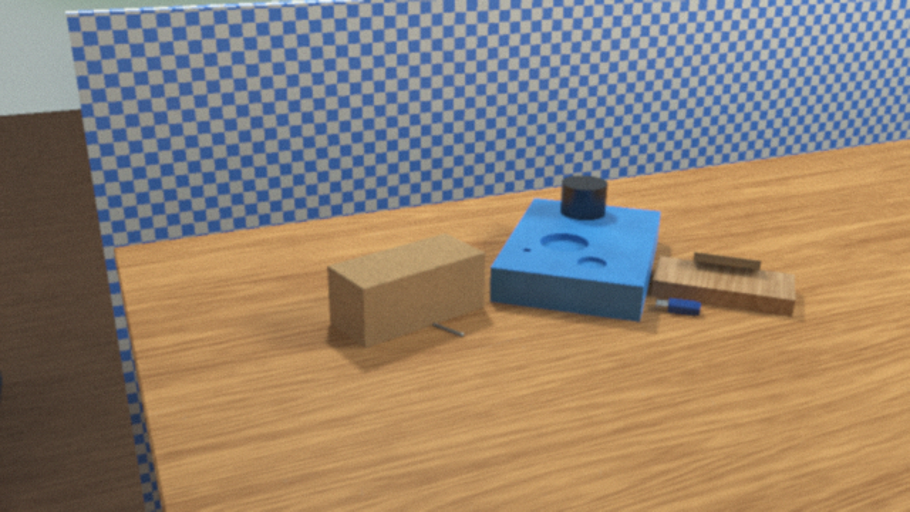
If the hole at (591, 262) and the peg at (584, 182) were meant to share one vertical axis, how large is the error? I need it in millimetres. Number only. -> 144
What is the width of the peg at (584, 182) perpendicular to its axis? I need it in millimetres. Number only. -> 52
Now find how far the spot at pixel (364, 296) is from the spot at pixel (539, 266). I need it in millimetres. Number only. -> 193
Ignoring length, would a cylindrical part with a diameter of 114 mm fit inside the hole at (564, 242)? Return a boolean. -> false
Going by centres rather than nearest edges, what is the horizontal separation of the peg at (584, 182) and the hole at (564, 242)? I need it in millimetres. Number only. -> 96
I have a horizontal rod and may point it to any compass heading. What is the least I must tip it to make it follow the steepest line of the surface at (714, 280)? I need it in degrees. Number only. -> 1
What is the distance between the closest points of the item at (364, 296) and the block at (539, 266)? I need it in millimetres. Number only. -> 14
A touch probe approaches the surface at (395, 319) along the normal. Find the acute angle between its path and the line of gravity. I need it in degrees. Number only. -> 90
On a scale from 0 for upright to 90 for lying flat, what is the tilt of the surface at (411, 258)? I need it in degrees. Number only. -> 90
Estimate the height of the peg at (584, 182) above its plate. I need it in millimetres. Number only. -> 36
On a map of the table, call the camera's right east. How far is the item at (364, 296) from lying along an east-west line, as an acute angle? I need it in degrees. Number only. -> 38
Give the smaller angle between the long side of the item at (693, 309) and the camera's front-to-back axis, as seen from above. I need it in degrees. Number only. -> 75
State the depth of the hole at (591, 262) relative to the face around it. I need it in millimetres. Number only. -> 5
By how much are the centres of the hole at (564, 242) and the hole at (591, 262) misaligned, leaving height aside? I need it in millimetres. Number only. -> 57
